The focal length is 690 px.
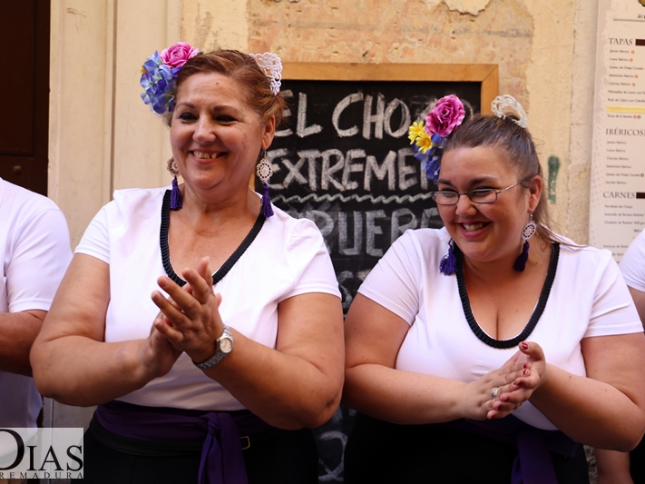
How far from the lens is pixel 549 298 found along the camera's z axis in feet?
8.35

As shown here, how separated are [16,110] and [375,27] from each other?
1877mm

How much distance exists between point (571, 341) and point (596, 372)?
134mm

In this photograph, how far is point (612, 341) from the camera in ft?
8.05

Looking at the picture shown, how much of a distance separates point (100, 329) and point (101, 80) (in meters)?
1.77

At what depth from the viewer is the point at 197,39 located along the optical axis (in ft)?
11.4

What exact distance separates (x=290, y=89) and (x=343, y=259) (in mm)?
909

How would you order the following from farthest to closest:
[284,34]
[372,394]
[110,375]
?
[284,34] → [372,394] → [110,375]

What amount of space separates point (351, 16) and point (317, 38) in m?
0.21

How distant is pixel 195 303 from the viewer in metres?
1.85

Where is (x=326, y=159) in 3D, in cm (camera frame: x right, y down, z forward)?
(2, -43, 355)

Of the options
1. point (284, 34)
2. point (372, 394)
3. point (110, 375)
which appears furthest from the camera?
point (284, 34)

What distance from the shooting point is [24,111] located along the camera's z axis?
11.5 feet

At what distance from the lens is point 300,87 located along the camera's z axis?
351cm

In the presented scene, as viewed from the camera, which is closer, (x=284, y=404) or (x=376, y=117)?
(x=284, y=404)

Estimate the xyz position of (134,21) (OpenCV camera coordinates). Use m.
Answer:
(-0.95, -1.11, 3.47)

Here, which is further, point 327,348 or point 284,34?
point 284,34

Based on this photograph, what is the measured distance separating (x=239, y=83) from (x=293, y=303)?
81 centimetres

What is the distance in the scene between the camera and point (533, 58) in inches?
142

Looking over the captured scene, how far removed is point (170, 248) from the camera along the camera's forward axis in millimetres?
2379

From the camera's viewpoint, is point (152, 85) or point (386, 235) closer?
point (152, 85)

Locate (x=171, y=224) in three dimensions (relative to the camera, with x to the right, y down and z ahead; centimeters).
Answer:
(-54, -6, 246)

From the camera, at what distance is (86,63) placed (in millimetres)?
3527
